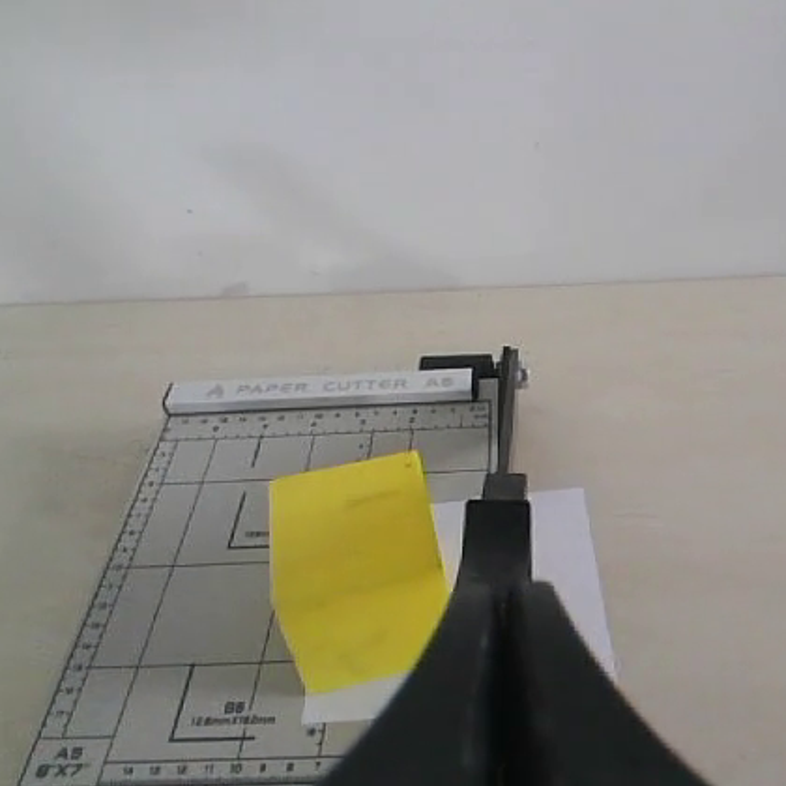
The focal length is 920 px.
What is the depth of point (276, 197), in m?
0.586
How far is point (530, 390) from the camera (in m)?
0.542
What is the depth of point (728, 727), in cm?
37.4
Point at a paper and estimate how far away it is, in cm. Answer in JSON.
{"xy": [356, 562], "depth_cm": 32.9}
